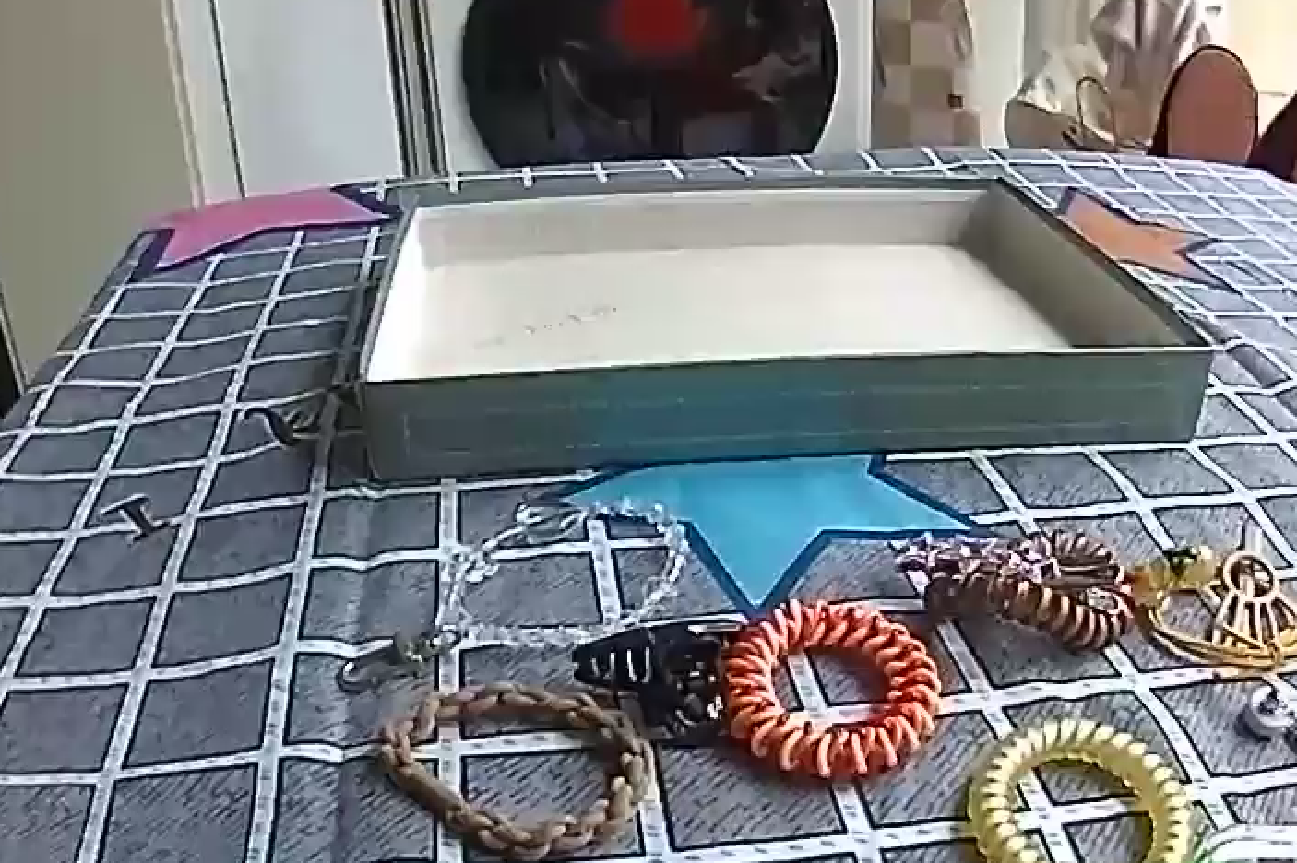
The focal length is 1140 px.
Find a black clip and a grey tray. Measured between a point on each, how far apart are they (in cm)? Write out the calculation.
Black clip: pixel (665, 670), depth ≈ 26.0 cm
Grey tray: pixel (685, 321), depth ≈ 44.4 cm
Offset in the image plane ≈ 13.1 cm
Depth offset = 44.4 - 26.0 = 18.4 cm
Total distance = sqrt(offset in the image plane^2 + depth offset^2) = sqrt(13.1^2 + 18.4^2) = 22.6 cm
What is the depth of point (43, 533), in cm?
36.9
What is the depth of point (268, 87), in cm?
137.8
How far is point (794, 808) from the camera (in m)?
0.24
